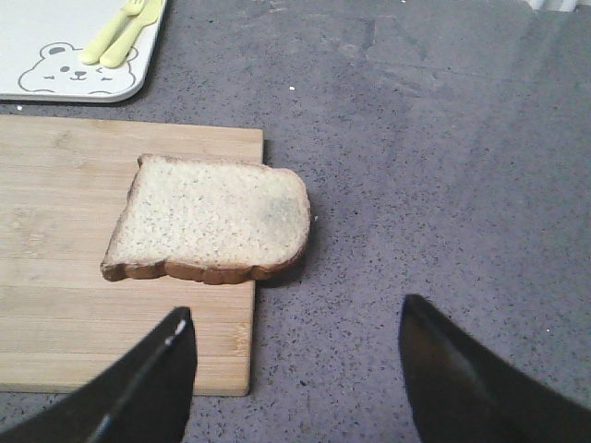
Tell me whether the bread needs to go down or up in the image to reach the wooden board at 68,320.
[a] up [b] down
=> [b] down
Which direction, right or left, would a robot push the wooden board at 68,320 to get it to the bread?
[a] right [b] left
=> [a] right
